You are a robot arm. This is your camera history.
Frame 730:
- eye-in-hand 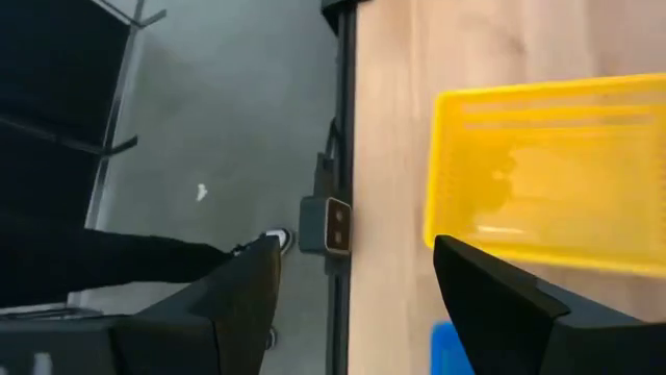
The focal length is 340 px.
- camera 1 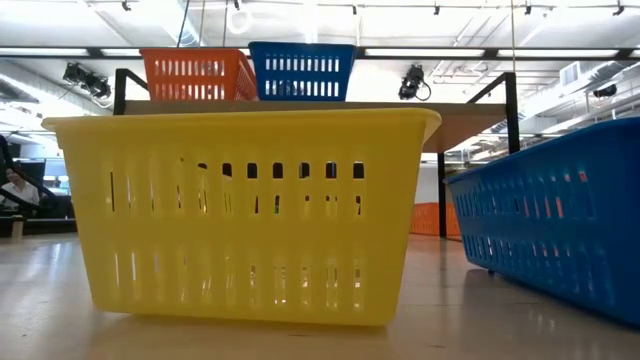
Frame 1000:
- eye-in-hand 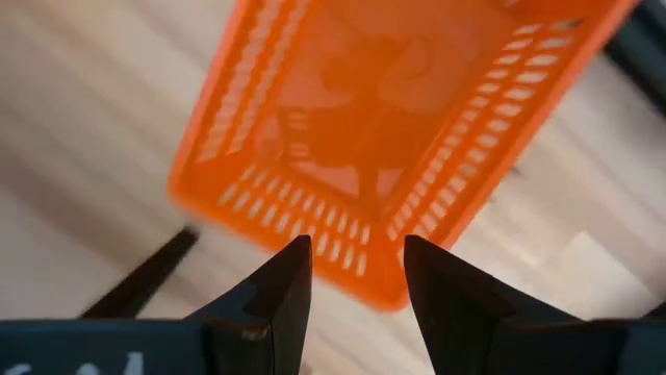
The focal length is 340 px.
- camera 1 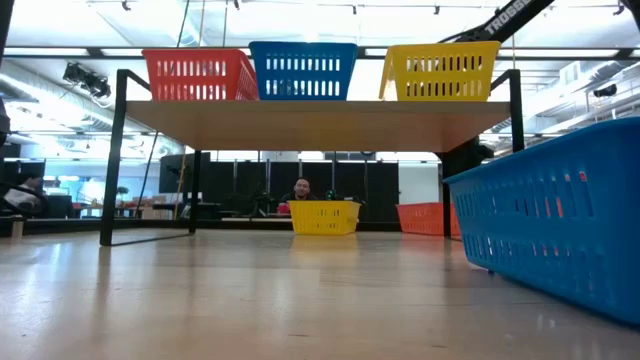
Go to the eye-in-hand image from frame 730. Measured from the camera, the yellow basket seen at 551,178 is 247 millimeters away.
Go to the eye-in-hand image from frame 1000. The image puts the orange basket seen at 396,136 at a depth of 192 millimeters.
